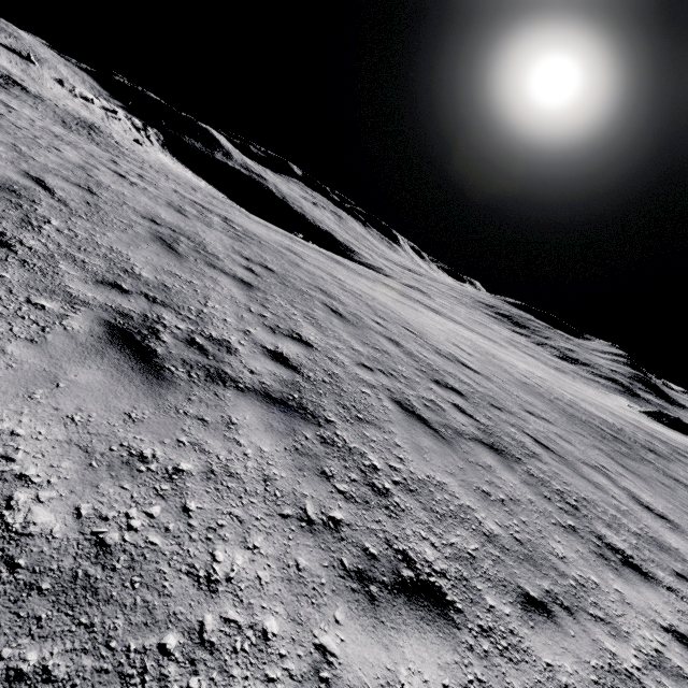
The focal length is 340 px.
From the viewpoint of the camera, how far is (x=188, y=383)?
3514 mm

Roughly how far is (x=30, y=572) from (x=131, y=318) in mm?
2881

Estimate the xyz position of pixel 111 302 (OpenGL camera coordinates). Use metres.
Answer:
(-2.76, 0.49, -4.09)

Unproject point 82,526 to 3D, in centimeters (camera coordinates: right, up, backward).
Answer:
(-149, -104, -195)

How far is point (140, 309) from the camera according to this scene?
4289 millimetres

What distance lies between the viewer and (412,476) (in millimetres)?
4055

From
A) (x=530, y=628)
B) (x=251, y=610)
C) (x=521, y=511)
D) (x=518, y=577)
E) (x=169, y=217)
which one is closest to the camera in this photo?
(x=251, y=610)

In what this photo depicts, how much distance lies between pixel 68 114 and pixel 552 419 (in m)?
65.3

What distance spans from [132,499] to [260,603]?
3.41 feet

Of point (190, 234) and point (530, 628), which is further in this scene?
point (190, 234)

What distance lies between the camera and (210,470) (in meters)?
2.72

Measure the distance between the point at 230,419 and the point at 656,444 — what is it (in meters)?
22.0

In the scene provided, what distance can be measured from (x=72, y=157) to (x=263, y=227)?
39698 mm

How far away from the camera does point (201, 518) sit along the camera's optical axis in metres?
2.34

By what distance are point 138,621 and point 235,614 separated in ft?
1.64

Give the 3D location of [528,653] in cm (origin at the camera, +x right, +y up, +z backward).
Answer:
(144, -241, -268)

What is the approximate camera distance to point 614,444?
11969 mm

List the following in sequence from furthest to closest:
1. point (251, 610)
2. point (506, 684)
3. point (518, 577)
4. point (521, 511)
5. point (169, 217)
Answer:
point (169, 217) → point (521, 511) → point (518, 577) → point (506, 684) → point (251, 610)

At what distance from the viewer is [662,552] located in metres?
5.75

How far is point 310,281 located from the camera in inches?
425

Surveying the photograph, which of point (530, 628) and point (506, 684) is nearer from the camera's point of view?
point (506, 684)

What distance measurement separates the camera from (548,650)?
280 centimetres

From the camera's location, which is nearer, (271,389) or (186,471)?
(186,471)
